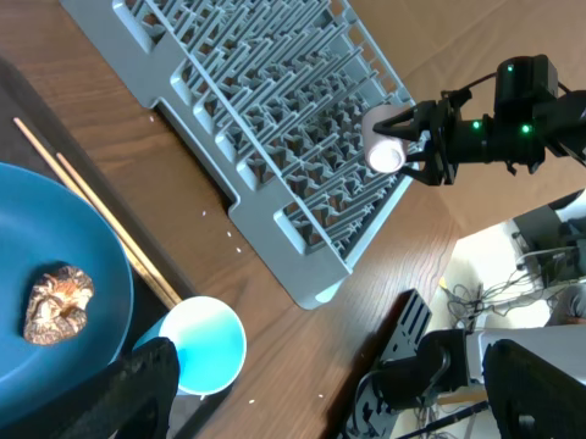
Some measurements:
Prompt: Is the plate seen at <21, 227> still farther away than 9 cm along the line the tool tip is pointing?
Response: yes

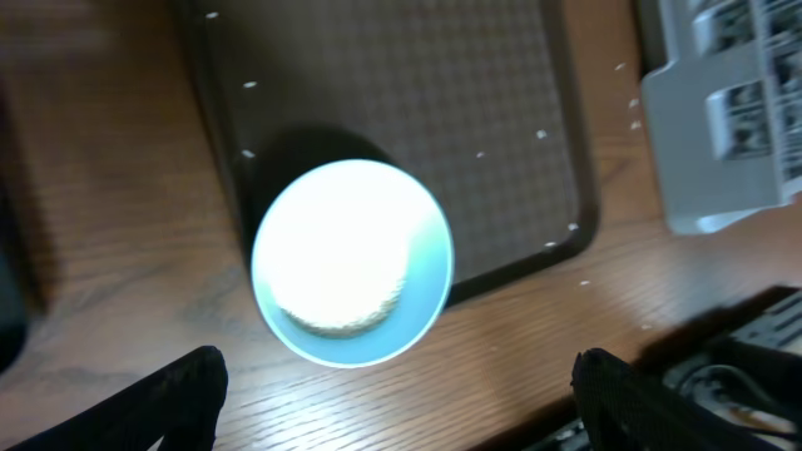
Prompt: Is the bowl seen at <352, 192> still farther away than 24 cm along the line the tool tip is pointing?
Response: no

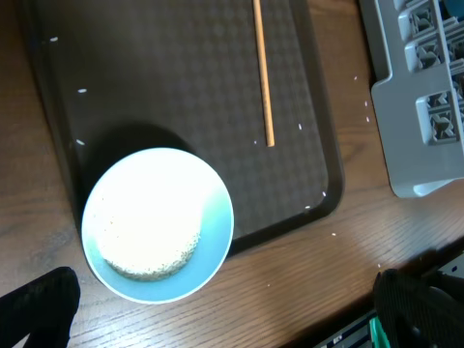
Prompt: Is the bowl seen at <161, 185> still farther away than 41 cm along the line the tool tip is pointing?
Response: no

